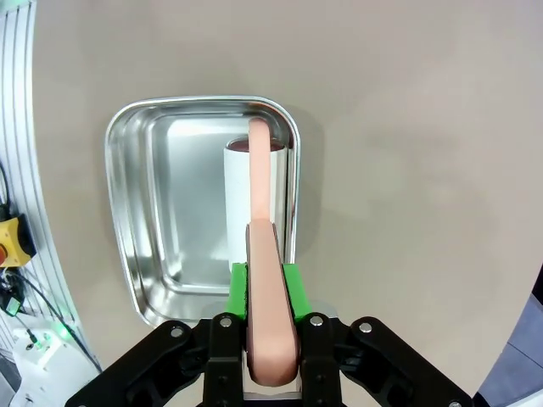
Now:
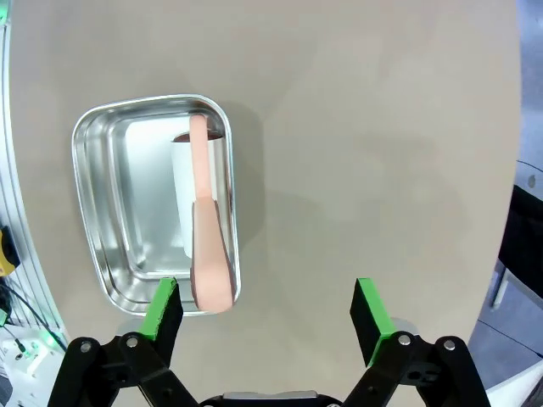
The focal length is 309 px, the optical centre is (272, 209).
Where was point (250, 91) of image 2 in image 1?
[314, 95]
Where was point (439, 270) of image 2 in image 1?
[480, 294]
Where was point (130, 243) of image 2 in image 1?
[165, 251]
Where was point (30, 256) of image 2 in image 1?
[47, 246]
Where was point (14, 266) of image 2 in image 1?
[30, 256]
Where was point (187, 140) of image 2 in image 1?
[245, 149]
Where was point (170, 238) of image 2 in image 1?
[211, 250]
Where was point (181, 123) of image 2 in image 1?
[233, 125]
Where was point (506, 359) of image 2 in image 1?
[513, 372]
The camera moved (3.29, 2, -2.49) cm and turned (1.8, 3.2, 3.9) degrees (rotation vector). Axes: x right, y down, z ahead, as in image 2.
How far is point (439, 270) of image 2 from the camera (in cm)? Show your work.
Same point in image 1: (480, 294)
Lens distortion: too large to triangulate
Depth ≈ 33.9 cm
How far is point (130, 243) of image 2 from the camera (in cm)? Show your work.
Same point in image 1: (165, 251)
Lens distortion: too large to triangulate
Depth ≈ 28.6 cm
